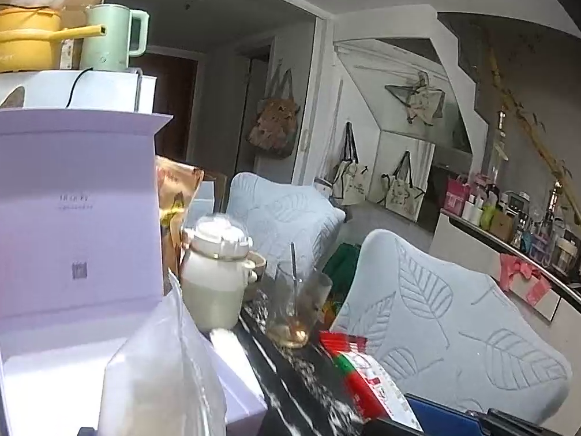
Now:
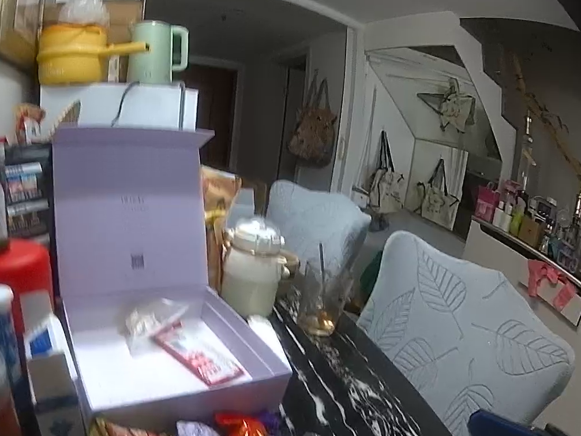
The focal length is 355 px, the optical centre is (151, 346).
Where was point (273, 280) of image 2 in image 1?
[239, 287]
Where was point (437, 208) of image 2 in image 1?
[401, 199]
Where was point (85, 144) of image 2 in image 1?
[20, 133]
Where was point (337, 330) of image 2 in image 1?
[310, 340]
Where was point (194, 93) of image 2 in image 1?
[151, 80]
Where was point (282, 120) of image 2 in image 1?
[243, 111]
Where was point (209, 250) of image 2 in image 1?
[165, 253]
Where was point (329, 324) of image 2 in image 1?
[302, 334]
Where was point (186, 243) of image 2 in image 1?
[137, 248]
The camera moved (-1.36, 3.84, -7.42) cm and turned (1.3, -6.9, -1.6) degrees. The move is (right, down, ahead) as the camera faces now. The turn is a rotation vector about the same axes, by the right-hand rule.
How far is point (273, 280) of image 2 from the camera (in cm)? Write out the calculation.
Match in image 1: (239, 287)
Lens distortion: too large to triangulate
Estimated depth ≈ 52.4 cm
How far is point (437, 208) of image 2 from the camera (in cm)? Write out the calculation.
Match in image 1: (401, 199)
Lens distortion: too large to triangulate
Estimated depth ≈ 176.5 cm
